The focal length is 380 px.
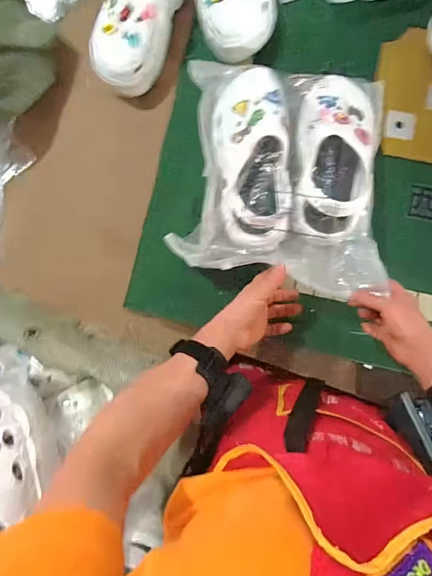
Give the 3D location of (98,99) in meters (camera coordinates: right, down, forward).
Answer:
(-0.213, -0.342, 0.667)

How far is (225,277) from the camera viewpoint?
0.600 meters

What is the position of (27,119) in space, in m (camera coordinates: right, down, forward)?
(-0.320, -0.287, 0.630)

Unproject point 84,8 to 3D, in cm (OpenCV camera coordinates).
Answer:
(-23.2, -49.4, 63.6)

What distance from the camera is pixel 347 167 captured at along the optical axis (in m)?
0.476

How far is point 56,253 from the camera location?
2.343ft

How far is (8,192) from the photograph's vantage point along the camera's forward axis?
64.4cm

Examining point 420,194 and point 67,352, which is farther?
point 420,194

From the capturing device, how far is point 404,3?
1.847 feet

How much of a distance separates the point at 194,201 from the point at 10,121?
0.337m

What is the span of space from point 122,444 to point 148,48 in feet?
1.832

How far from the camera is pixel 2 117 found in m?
0.606

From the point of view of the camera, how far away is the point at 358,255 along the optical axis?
1.674ft

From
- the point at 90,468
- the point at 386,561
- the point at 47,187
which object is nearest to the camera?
the point at 386,561

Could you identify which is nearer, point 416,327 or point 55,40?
point 416,327

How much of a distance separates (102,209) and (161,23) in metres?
0.341

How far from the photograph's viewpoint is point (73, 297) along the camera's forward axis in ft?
2.434

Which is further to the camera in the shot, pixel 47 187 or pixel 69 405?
pixel 47 187

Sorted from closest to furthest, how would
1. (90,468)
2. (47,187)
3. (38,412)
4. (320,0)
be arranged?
(90,468) < (38,412) < (320,0) < (47,187)

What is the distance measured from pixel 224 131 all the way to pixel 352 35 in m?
0.283

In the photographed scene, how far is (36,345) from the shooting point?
0.546 m

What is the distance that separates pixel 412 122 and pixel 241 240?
1.130 feet

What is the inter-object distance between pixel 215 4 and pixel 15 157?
41.0cm
